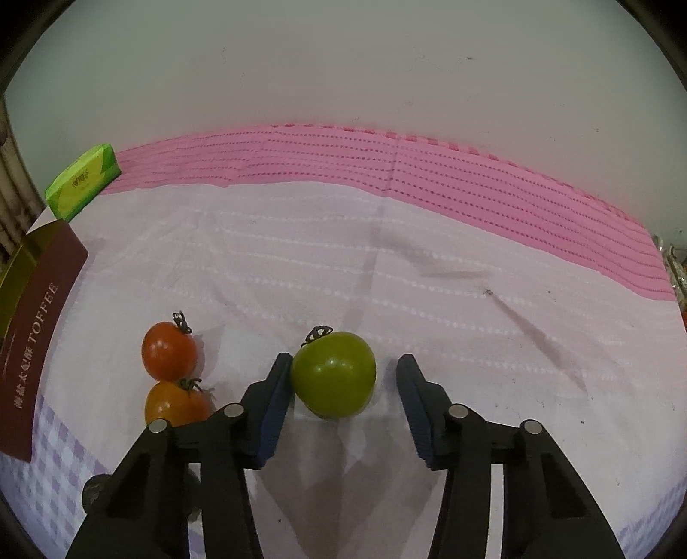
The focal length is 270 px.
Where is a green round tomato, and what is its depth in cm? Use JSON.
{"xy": [335, 369], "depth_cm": 9.3}
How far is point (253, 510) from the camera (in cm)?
8.4
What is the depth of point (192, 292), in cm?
15.1
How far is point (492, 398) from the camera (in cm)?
11.3
